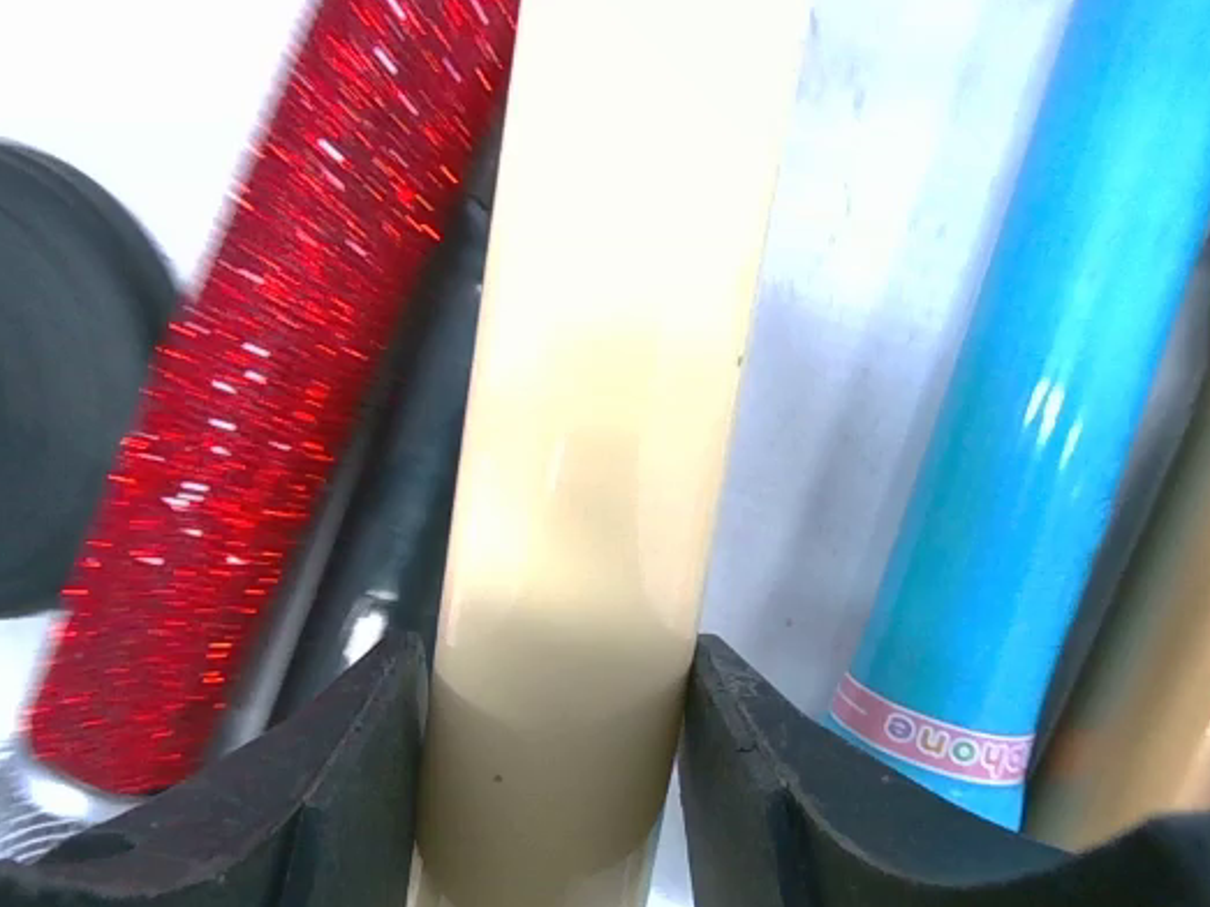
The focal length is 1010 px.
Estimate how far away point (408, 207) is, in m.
0.181
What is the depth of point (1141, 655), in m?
0.180
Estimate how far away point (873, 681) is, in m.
0.185
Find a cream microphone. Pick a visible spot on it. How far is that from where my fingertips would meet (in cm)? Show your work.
Where the fingertips would meet: at (546, 647), depth ≈ 14.9 cm
Cream microphone: at (658, 49), depth ≈ 10.5 cm
Forward = object depth - fingertip depth = 10.5 - 14.9 = -4.4 cm
Right of the fingertips ≈ 1.3 cm
Down from the fingertips ≈ -6.8 cm
Straight-line distance = √(forward² + right² + down²) = √((-4.4)² + 1.3² + (-6.8)²) = 8.2 cm
